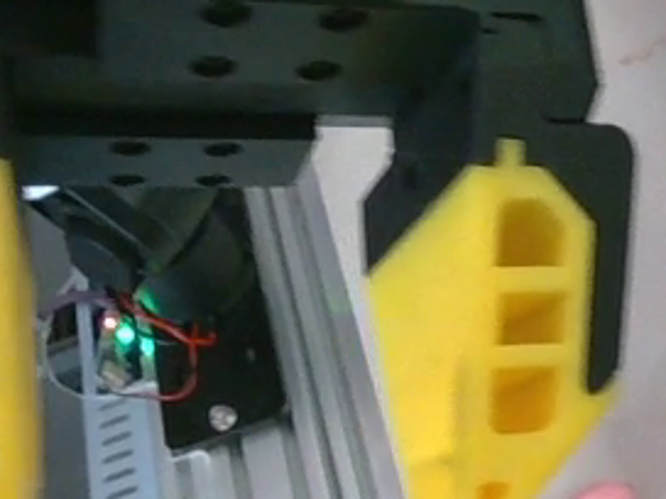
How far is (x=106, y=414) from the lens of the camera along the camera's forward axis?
542mm

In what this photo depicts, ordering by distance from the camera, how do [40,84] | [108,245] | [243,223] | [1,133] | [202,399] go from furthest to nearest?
[243,223] > [202,399] > [108,245] > [40,84] > [1,133]

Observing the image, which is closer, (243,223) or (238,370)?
(238,370)

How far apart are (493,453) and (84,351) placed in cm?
46.6

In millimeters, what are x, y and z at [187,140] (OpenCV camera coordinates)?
(-25, -18, 165)

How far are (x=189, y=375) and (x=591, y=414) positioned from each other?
40.3 centimetres

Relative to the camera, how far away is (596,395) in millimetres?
143

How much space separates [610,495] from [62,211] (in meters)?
0.276

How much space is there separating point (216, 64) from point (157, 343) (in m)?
0.410

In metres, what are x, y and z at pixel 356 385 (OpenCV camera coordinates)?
(0.012, 0.071, 0.501)

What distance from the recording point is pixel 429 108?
0.517ft

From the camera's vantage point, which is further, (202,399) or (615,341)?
(202,399)

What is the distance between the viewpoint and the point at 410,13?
0.138 m

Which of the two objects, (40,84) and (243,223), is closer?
(40,84)

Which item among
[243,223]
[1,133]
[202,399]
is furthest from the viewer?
[243,223]

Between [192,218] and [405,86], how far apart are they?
32.5 centimetres

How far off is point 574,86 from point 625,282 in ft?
0.099

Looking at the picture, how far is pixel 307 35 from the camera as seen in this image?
5.51 inches

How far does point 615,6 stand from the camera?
0.582m

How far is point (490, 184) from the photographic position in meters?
0.138

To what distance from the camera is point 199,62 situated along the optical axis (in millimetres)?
147

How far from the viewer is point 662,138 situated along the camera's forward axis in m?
0.522

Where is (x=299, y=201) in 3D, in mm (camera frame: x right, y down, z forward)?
(-19, -28, 579)
